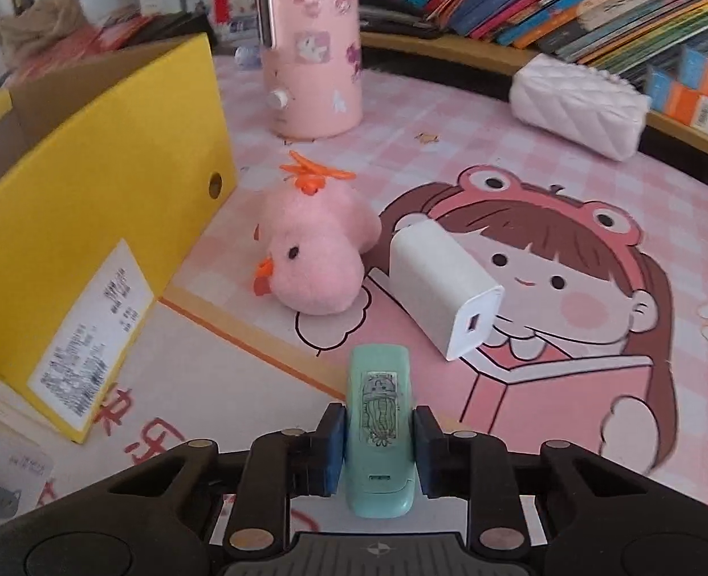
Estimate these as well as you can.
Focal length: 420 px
When you look at this photo, can you tell me which of the two, the spot at pixel (365,410) or the spot at pixel (408,342), is positioned farther away from the camera that took it? Answer: spot at pixel (408,342)
Let me know whether the spot at pixel (193,170) is farther from the camera than 60 cm. True or false? Answer: false
Which of the two, the spot at pixel (215,29) or the spot at pixel (391,435), is further from the camera? Answer: spot at pixel (215,29)
how far between the spot at pixel (193,170) and the spot at pixel (408,342)
Measure in centimetres. Roughly is fine. Answer: 17
If I'm looking through this camera, how far away is the spot at pixel (413,346) in centimetres? Roughly is fine. Answer: 20
Report the depth value at the spot at pixel (105,25). Measure in centimetres. Roughly is fine. Answer: 67
